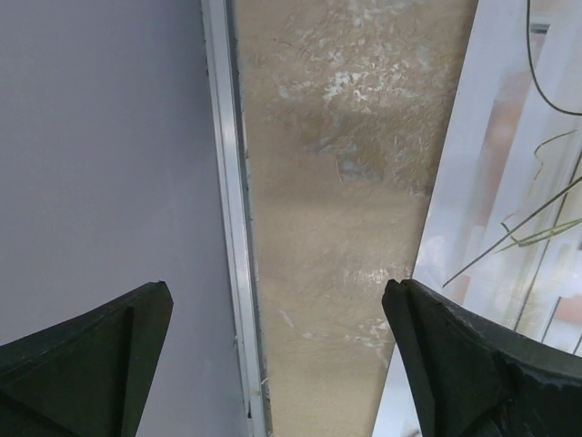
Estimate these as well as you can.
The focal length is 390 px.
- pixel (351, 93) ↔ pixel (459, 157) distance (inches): 2.3
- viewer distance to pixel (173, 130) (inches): 8.8
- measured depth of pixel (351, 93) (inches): 7.4
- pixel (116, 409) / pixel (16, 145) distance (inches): 4.0
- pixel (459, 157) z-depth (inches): 7.1
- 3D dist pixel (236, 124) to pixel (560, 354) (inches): 7.0
